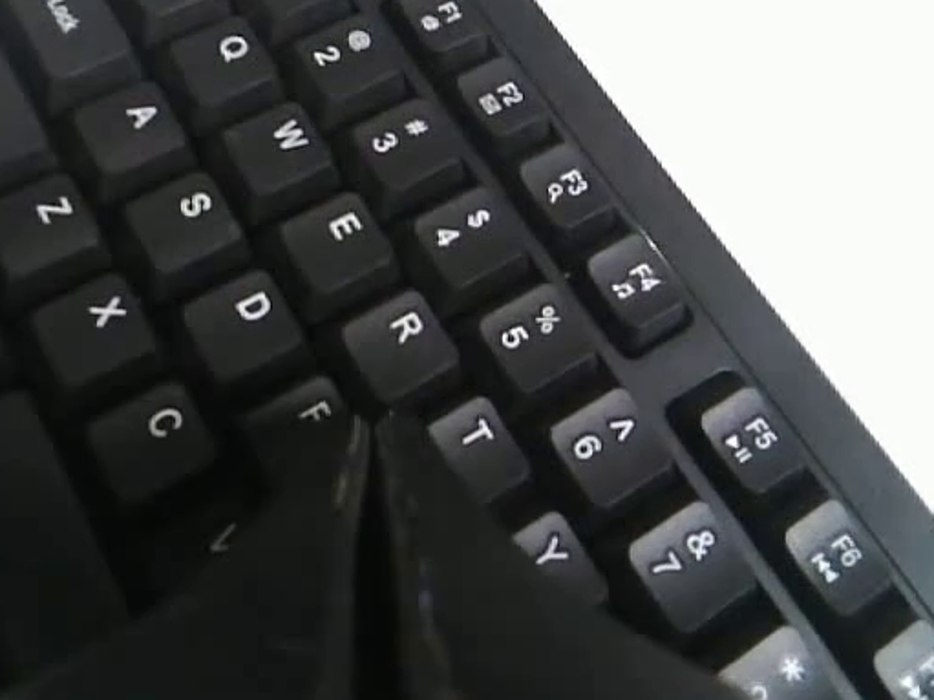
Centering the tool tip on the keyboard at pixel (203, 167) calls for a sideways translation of 2.6 cm to the left.
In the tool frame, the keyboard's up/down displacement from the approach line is 3.9 cm up.
